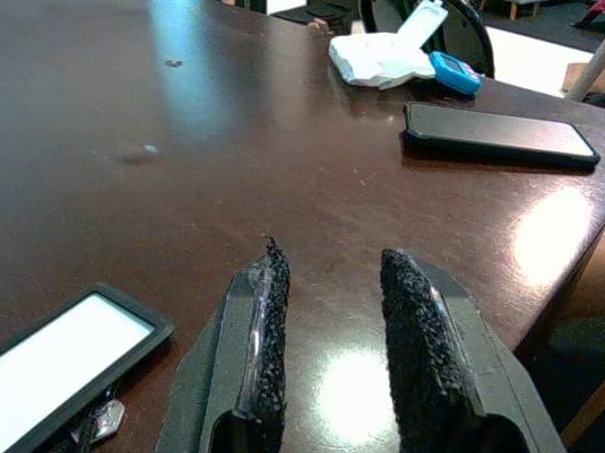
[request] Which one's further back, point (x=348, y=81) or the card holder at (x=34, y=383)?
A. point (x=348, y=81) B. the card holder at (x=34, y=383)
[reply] A
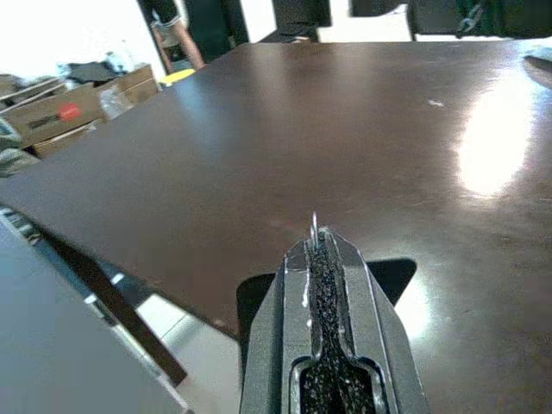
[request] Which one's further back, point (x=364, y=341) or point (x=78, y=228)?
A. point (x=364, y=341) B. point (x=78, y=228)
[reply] B
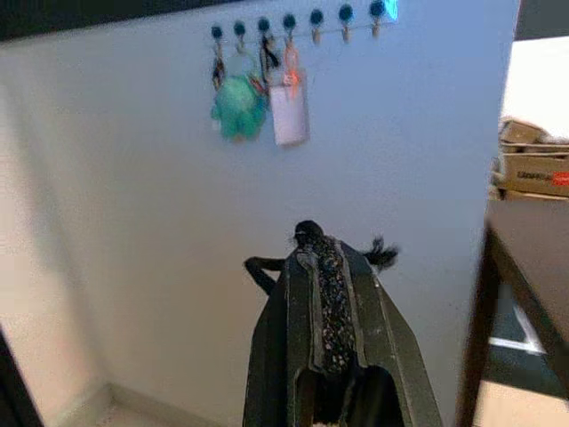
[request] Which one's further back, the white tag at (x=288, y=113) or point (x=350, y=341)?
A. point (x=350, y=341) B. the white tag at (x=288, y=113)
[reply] B
